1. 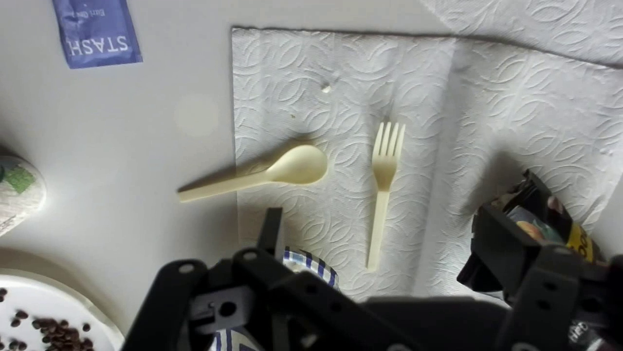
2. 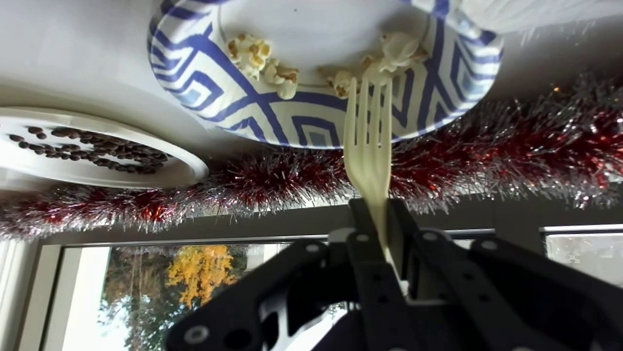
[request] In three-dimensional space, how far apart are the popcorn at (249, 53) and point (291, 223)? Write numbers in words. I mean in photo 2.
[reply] Sixteen inches.
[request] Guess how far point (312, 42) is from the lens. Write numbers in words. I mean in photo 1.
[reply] Eleven inches.
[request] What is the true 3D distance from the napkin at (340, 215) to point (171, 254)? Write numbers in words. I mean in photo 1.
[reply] Seven inches.
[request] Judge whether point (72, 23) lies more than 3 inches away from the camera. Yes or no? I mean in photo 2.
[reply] Yes.
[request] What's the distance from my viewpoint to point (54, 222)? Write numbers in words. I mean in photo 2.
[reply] Twenty-three inches.
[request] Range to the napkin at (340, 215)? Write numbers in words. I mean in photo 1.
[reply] Thirteen inches.
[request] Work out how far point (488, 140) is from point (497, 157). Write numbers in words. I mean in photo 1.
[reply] One inch.
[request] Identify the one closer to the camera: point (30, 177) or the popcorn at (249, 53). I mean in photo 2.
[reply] The popcorn at (249, 53).
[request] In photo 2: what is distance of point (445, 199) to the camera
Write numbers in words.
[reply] Eleven inches.
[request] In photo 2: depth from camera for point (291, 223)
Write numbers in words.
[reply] Twenty-two inches.
